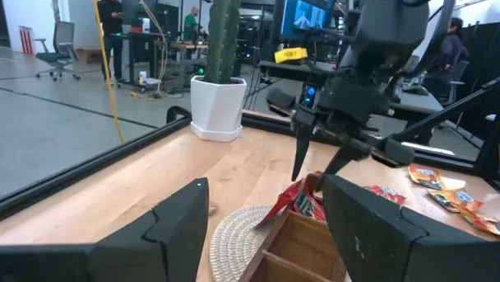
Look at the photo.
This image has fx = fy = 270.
the wooden tray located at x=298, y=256 L/R of the fingertips ... Right
fingertip approach offset of the wooden tray ... 0.137 m
